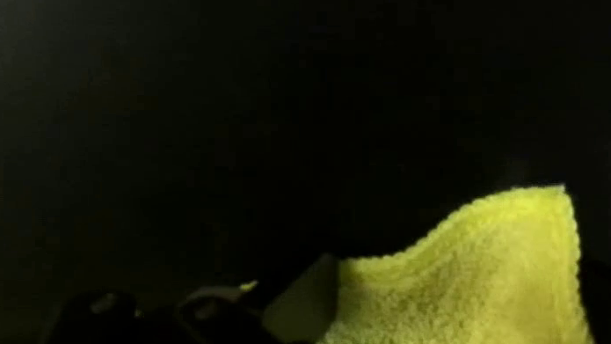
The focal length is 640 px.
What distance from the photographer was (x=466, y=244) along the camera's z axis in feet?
0.53

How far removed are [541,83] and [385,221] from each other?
0.160ft

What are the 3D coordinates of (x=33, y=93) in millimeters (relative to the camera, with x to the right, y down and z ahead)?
(-62, -18, 146)

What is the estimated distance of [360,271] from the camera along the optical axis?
0.17 meters

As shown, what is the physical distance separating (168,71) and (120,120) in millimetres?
16

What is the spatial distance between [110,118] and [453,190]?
3.27 inches

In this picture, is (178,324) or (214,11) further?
(214,11)

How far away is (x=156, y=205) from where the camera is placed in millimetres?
156

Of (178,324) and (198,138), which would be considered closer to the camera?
(178,324)

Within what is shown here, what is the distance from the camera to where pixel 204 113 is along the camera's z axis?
0.488 ft

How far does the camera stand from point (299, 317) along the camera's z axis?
0.485ft

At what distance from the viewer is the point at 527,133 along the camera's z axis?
15.3 centimetres

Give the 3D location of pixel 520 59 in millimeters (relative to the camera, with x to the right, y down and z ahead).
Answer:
(49, -26, 146)

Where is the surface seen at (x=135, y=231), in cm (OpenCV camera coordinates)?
(-4.2, 1.5, 15.9)

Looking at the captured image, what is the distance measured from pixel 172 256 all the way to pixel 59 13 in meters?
0.06

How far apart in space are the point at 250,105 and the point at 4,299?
8.1 centimetres

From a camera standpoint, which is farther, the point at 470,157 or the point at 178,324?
the point at 470,157

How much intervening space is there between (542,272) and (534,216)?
0.01m

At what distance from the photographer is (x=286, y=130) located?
0.494 feet

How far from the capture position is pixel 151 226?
15.8cm

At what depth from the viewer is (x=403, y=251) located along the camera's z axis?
0.16 m
